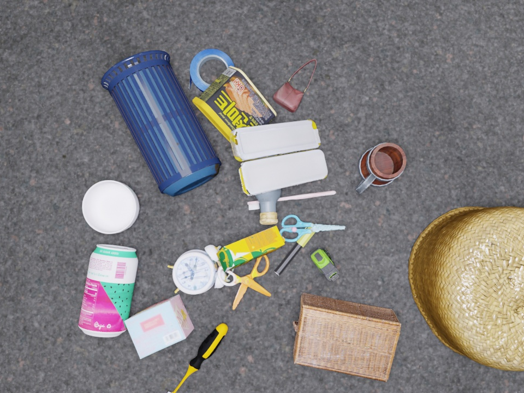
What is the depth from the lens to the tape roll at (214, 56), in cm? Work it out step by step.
Opposite edges: (193, 84), (227, 54)
True span across the line of sight: about 9.2 cm
Span in pixels = sqrt((227 - 193)^2 + (84 - 54)^2) = 45 px
Focal length: about 500 px
Distance from the camera = focal length * true span / span in pixels = 500 * 9.2 / 45 = 102.2 cm
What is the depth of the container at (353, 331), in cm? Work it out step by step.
Opposite edges: (294, 324), (397, 344)
True span across the line of sight: about 20.0 cm
Span in pixels = sqrt((397 - 294)^2 + (344 - 324)^2) = 105 px
Distance from the camera = focal length * true span / span in pixels = 500 * 20.0 / 105 = 95.2 cm
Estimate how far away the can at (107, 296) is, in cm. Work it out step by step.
Opposite edges: (116, 245), (100, 337)
True span across the line of sight: about 17.9 cm
Span in pixels = sqrt((116 - 100)^2 + (337 - 245)^2) = 93 px
Distance from the camera = focal length * true span / span in pixels = 500 * 17.9 / 93 = 96.2 cm
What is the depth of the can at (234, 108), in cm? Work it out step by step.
Opposite edges: (222, 73), (267, 123)
True span across the line of sight: about 13.2 cm
Span in pixels = sqrt((267 - 222)^2 + (123 - 73)^2) = 67 px
Distance from the camera = focal length * true span / span in pixels = 500 * 13.2 / 67 = 98.5 cm
